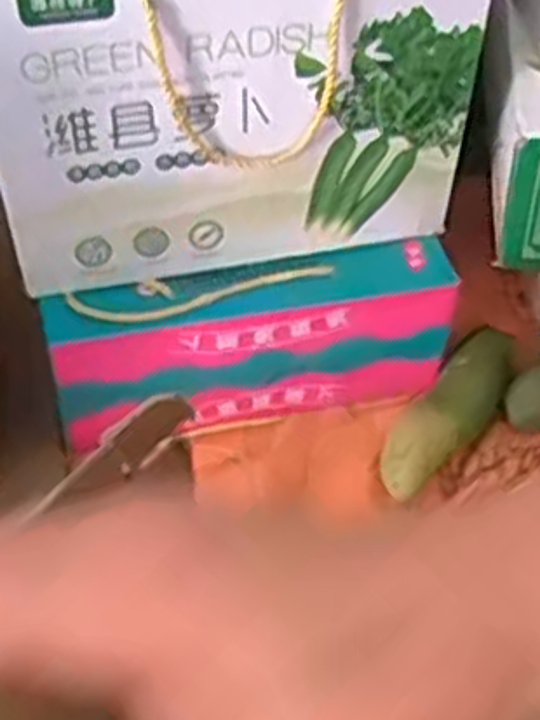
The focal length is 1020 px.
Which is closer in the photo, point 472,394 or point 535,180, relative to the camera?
point 535,180

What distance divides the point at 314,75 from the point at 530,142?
0.175m

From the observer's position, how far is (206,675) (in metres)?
0.168

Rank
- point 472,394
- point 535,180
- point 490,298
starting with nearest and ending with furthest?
point 535,180
point 472,394
point 490,298

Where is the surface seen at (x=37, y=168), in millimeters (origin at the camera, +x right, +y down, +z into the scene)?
(-159, -130, 732)

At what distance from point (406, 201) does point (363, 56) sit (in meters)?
0.144

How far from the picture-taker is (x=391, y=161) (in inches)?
31.81

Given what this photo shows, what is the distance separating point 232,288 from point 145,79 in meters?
0.194

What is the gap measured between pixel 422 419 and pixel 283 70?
29.5 centimetres

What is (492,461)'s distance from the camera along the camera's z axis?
88.9cm

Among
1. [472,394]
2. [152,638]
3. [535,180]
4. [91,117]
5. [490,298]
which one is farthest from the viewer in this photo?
[490,298]

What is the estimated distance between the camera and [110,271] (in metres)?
0.814

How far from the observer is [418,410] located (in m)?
0.838

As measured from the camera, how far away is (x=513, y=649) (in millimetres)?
183

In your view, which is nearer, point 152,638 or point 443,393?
point 152,638

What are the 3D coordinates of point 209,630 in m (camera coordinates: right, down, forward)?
(-0.010, 0.046, 0.170)

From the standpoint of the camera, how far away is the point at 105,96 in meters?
0.706

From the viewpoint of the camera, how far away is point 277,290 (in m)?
0.846

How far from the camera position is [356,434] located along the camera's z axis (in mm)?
882

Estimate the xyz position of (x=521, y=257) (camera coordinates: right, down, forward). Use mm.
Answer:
(213, -87, 861)

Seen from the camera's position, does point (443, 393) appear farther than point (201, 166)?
Yes

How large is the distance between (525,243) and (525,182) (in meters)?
0.060

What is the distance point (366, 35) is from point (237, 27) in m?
0.094
